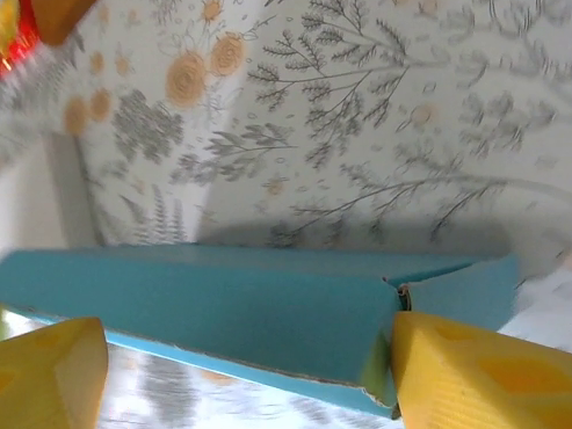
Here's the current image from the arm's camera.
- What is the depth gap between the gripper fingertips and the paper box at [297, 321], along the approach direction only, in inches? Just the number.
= 0.4
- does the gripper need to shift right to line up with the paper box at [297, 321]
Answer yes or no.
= Yes.
